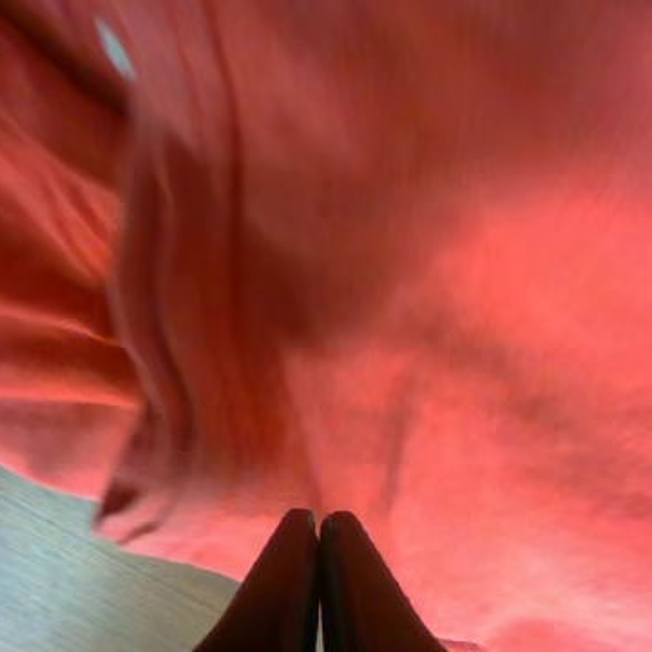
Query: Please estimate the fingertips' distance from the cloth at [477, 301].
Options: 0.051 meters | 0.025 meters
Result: 0.051 meters
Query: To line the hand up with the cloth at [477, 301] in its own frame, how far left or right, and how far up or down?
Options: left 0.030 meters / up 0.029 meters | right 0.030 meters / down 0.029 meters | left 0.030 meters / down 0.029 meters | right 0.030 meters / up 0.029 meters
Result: right 0.030 meters / up 0.029 meters
